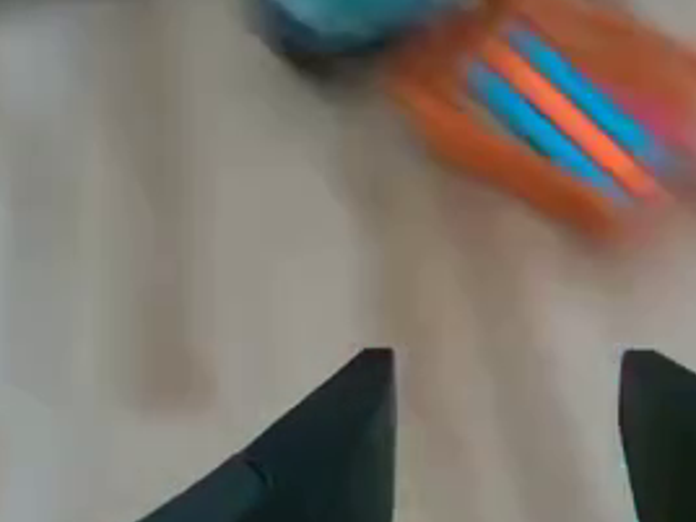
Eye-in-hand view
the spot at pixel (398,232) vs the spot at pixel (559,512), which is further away The spot at pixel (398,232)
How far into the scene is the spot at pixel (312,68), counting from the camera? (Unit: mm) 548 millimetres
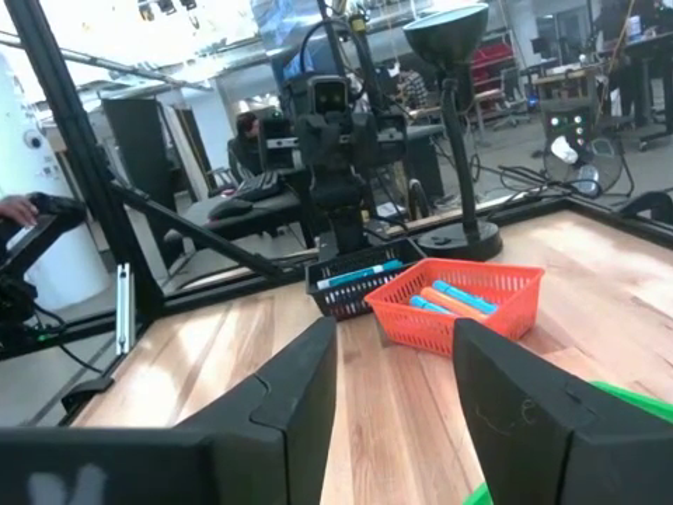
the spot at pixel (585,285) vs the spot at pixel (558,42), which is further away The spot at pixel (558,42)
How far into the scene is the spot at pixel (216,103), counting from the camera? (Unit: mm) 4479 millimetres
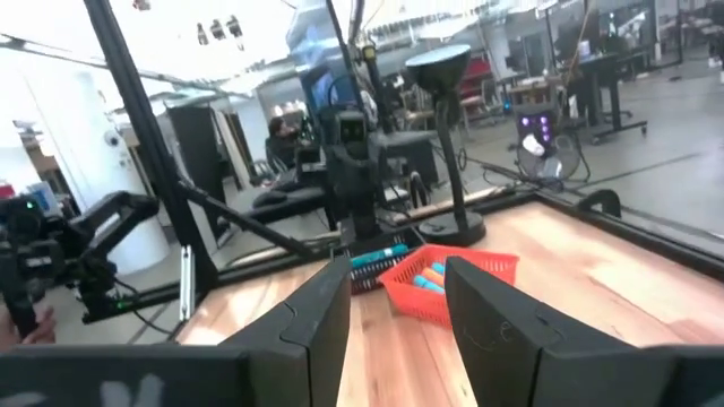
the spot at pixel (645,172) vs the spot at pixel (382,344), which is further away The spot at pixel (645,172)
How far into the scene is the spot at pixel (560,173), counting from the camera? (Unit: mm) 3277 millimetres
